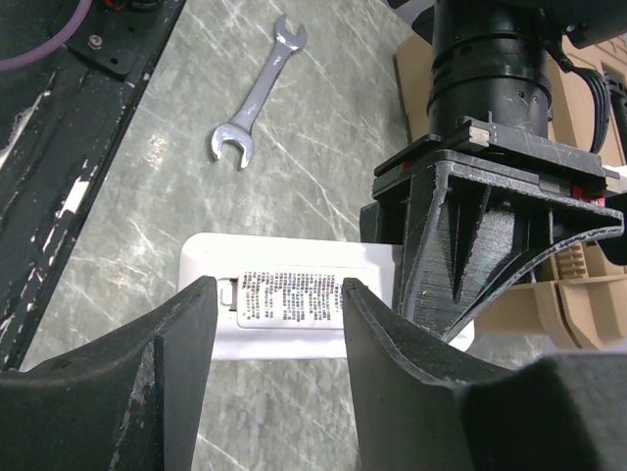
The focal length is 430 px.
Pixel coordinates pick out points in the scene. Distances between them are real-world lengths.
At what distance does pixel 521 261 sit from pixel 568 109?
13.06 inches

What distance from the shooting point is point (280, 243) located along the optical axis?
0.563 ft

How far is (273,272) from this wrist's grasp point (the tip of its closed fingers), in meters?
0.018

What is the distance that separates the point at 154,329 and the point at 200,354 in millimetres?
29

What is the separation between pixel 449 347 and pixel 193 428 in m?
0.072

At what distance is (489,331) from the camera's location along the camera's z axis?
0.502 metres

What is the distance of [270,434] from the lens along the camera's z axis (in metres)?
0.405

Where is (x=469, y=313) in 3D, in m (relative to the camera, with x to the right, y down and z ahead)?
(0.065, 0.032, 0.180)

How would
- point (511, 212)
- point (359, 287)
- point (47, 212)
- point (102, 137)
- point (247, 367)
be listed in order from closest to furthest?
point (359, 287) < point (511, 212) < point (47, 212) < point (102, 137) < point (247, 367)

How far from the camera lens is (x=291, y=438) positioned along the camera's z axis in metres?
0.418

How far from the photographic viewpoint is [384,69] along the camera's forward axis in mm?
615

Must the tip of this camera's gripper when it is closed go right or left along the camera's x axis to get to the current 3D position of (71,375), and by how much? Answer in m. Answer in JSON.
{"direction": "left", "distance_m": 0.025}

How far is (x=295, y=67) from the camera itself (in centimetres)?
51.6

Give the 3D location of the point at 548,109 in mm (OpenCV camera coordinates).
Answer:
(115, -62, 212)

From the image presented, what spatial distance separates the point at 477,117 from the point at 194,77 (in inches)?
12.71

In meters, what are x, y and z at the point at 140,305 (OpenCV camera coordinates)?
(-0.149, 0.060, 0.358)

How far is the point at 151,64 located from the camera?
15.94 inches

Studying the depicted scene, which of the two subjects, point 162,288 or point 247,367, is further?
point 247,367

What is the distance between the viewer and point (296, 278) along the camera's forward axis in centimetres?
16.9

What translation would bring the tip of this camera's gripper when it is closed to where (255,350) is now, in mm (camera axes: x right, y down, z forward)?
(-10, 27, 17)

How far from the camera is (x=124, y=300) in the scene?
35.1 cm

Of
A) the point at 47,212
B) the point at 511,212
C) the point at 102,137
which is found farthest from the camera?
the point at 102,137

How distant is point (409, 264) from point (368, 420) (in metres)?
0.090

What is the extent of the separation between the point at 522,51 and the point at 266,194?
295mm

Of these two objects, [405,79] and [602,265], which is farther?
[405,79]

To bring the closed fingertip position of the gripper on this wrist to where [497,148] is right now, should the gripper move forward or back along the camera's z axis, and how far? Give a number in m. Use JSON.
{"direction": "forward", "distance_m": 0.027}

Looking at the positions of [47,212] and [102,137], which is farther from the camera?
[102,137]
